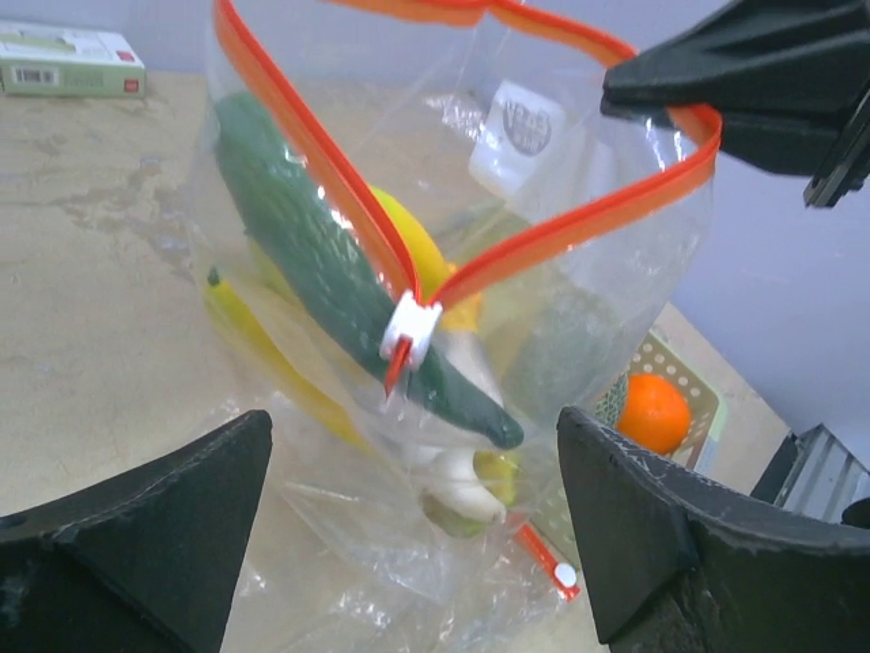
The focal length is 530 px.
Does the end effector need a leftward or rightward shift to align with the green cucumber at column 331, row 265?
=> Left.
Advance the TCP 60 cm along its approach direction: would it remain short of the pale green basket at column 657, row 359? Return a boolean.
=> false
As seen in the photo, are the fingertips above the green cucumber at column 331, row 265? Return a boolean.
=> False.
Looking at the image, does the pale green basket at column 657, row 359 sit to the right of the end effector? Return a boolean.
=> true
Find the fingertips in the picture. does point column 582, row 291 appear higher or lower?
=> Higher.
